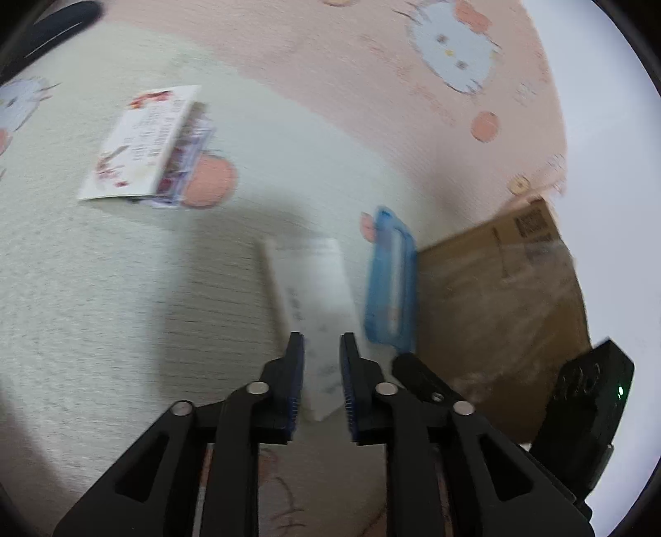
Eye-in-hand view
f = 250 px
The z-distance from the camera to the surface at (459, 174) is 41.6 centimeters.
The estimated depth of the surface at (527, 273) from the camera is 18.9 centimeters.
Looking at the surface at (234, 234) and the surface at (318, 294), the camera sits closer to the surface at (234, 234).
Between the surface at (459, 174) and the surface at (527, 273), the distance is 30.7 centimeters.
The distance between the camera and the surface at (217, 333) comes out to 14.1 centimeters.
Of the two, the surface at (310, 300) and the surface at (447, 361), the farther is the surface at (447, 361).
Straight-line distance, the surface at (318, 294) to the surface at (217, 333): 8.8 centimeters.
